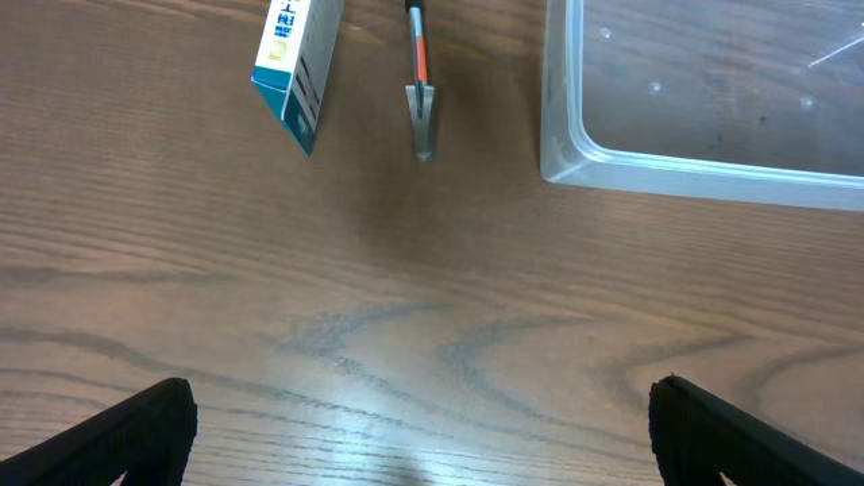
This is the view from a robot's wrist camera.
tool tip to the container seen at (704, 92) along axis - 0.276 m
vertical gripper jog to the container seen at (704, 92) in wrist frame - Up: 0.030 m
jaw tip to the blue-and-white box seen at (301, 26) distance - 0.222 m
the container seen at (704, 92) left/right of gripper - Right
